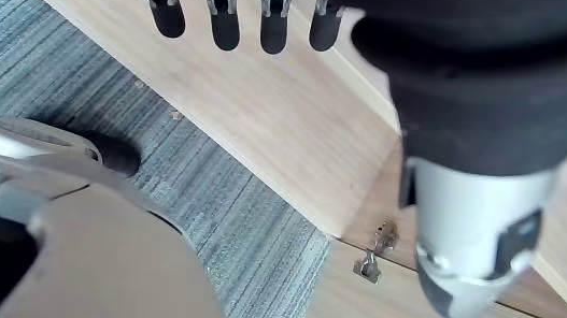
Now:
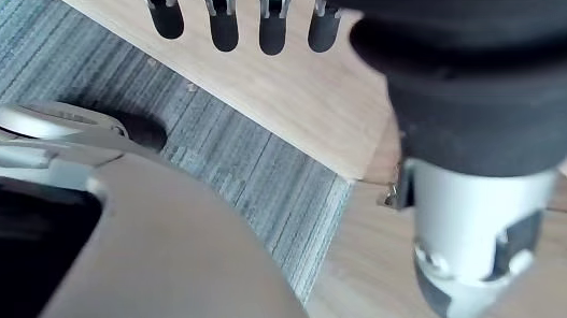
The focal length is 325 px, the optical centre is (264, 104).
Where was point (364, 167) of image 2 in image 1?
[344, 225]
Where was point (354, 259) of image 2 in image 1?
out of view
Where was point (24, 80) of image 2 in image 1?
[2, 86]
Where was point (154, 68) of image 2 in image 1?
[140, 90]
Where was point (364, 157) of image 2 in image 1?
[346, 213]
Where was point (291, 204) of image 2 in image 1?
[262, 254]
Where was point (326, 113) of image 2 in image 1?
[312, 161]
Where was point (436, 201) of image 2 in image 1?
on the gripper
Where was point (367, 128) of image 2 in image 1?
[353, 183]
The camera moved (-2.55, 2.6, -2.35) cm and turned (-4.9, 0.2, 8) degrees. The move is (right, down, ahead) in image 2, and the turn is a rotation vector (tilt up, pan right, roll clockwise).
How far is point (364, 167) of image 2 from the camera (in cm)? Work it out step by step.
Same point in image 1: (344, 225)
Lens distortion: small
With the camera's turn undone = (344, 225) rotated by (4.9, -0.2, -8) degrees = (354, 182)
Shift in y = 182 - 167 = 15 px
Pixels from centre = 182 - 104 = 78 px
Depth = (focal length × move down - pixels from centre × move ahead) / shift = (325 × 2.6 - 78 × (-2.35)) / 15 = (845 - (-183.3)) / 15 = 1028.3 / 15 = 68.6 cm
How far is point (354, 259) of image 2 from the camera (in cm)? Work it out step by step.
Same point in image 1: out of view, so can't triangulate
Estimated depth ≈ 62.4 cm
